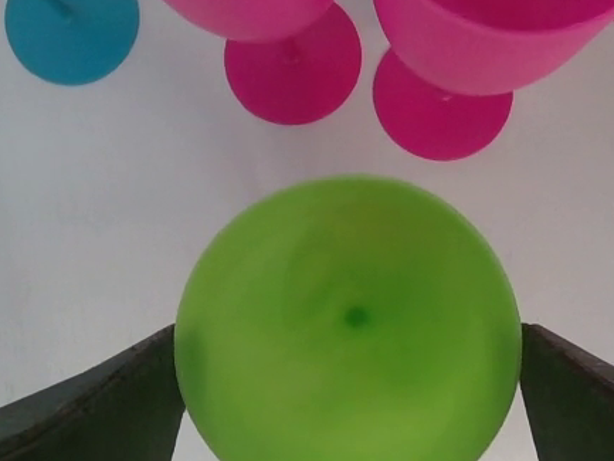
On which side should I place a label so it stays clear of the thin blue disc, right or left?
Right.
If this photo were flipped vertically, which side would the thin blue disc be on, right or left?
Left.
